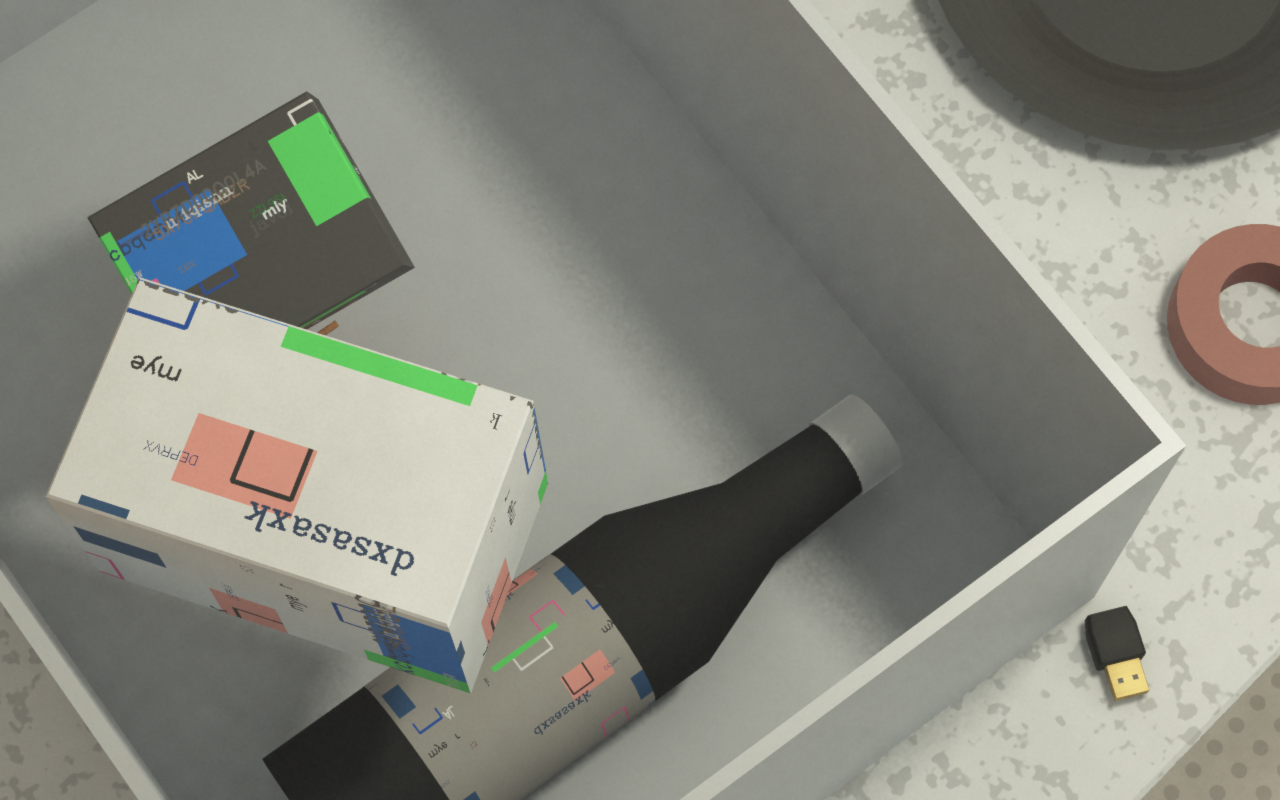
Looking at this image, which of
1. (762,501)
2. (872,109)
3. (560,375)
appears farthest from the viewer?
(560,375)

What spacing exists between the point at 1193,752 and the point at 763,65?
936mm

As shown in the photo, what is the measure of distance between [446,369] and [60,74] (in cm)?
18.4

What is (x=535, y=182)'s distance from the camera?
3.388ft

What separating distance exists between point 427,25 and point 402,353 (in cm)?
12.9

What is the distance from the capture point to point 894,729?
3.049ft

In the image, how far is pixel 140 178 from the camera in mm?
1032

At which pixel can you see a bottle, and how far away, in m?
(591, 632), 0.917 m

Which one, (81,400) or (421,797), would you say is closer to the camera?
(421,797)

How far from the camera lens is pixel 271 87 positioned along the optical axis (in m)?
1.044

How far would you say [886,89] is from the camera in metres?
1.049

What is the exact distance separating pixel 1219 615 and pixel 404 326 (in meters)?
0.302

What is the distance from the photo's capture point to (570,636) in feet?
3.007

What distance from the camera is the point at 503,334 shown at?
1.014 meters

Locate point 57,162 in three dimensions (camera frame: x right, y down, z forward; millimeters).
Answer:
(-211, -86, 1034)

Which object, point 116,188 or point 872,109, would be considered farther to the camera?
point 116,188

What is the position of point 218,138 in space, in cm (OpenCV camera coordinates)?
(-15.3, -9.5, 103.7)

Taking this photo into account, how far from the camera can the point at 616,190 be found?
3.385ft

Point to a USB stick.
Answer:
[1117, 651]
